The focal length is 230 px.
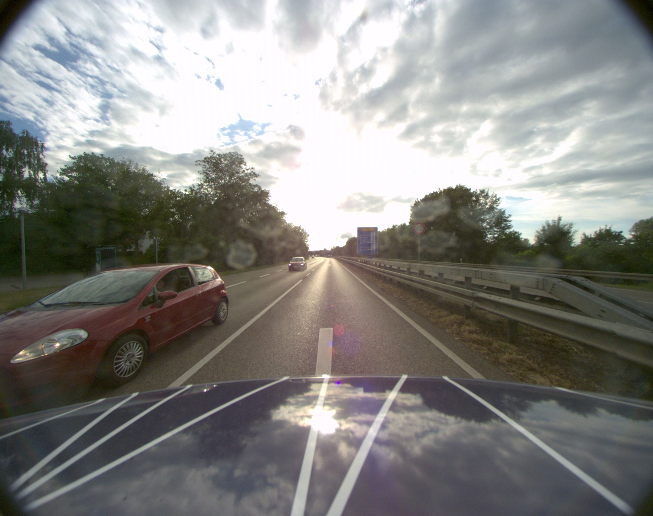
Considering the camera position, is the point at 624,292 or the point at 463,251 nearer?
the point at 624,292

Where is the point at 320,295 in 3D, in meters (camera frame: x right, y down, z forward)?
(-0.29, 1.44, 9.36)

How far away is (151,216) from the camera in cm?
3718

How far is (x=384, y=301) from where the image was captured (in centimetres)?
790

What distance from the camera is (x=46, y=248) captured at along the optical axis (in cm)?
2279

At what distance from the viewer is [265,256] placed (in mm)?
45773

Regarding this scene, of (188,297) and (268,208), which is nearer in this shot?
(188,297)

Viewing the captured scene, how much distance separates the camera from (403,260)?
4836 cm

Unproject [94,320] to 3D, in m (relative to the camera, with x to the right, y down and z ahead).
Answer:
(-2.83, 0.73, 2.78)

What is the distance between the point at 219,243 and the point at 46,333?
2873 cm

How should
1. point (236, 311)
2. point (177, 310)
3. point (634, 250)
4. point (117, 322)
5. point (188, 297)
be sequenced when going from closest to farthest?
point (117, 322) → point (177, 310) → point (188, 297) → point (236, 311) → point (634, 250)

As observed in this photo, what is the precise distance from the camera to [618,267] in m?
22.5

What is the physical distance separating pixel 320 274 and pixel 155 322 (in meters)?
16.0

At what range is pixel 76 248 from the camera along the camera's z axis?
79.6 feet

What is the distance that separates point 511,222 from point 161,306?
3836 centimetres

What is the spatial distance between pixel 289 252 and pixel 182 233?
3304 cm

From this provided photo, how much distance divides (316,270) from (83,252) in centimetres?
2569

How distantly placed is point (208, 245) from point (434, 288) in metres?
26.0

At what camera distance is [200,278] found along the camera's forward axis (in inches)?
202

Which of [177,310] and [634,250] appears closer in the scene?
[177,310]

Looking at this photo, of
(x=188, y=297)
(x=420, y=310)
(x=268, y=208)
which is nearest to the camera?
(x=188, y=297)

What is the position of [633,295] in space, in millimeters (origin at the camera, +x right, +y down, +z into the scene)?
(13441, 1545, 10095)

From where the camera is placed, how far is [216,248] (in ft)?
86.6
